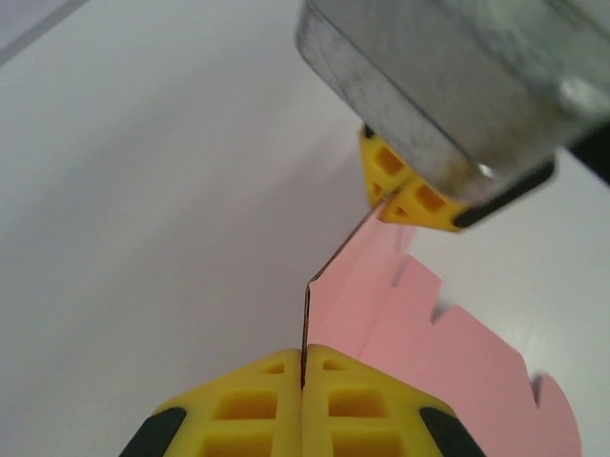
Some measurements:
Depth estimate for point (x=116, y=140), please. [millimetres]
Along the camera's viewing axis, point (x=116, y=140) is 385 mm out.

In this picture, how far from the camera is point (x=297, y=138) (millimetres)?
The camera sees point (x=297, y=138) at a depth of 396 mm.

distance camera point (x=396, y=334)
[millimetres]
The distance between the lens and point (x=396, y=334) is 304 mm.

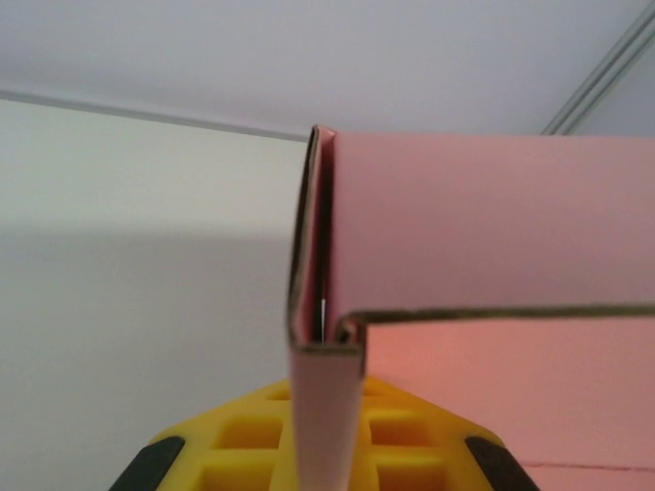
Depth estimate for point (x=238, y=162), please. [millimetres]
Along the camera's viewing axis, point (x=238, y=162) is 485 mm out.

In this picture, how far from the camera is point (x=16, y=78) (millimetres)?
The camera sees point (x=16, y=78) at a depth of 435 mm.

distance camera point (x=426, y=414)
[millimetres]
The distance between the lens and point (x=426, y=414) is 71 mm.

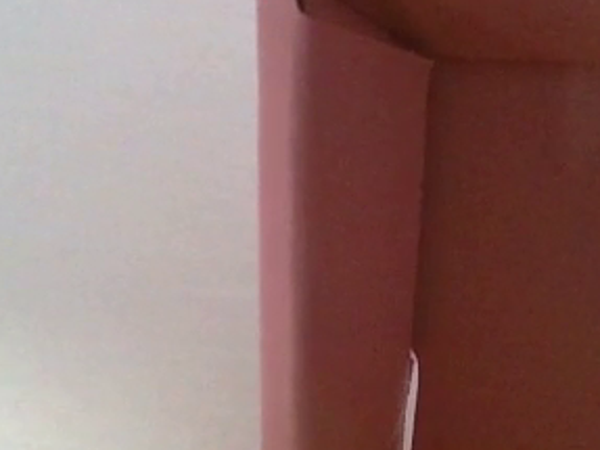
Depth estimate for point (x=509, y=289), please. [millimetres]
Along the camera's viewing axis, point (x=509, y=289) is 114 mm out.

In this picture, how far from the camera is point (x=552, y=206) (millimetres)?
The camera sees point (x=552, y=206) at a depth of 113 mm.

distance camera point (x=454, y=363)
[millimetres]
The distance between the lens and point (x=454, y=363) is 116 mm.

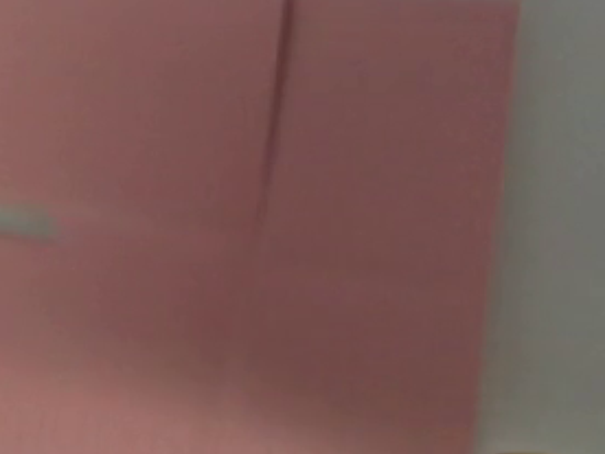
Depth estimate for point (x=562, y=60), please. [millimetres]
Along the camera's viewing axis, point (x=562, y=60) is 140 mm out.

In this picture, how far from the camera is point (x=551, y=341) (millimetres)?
The camera sees point (x=551, y=341) at a depth of 139 mm.

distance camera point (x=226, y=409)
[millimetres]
The distance between the lens and point (x=226, y=409) is 141 mm.

